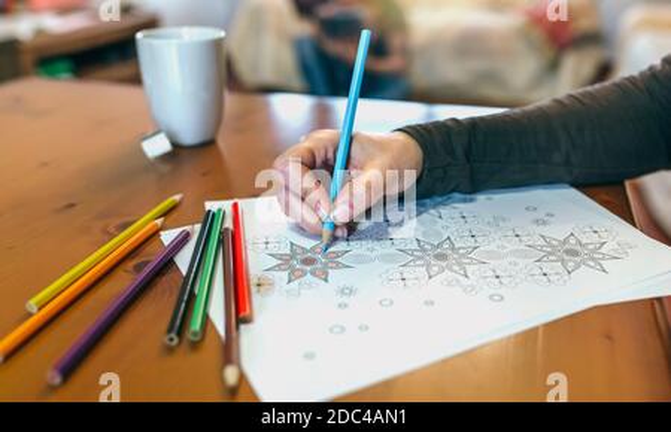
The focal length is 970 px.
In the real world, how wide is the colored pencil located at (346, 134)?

7 mm

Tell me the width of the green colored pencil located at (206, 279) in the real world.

8 mm

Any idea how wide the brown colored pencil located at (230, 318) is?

7 mm

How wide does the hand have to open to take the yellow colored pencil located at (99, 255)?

7 mm

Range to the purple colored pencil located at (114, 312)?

646 mm

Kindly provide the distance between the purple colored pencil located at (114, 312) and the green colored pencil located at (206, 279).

67 mm

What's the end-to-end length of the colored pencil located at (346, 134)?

171 mm

